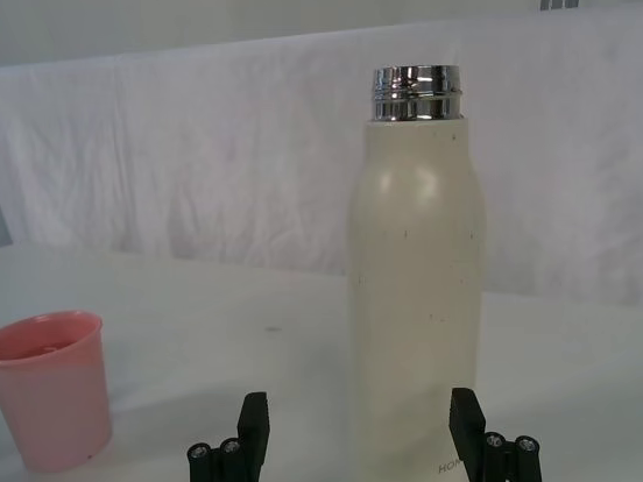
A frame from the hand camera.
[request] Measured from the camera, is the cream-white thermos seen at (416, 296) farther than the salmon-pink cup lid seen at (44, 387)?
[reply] No
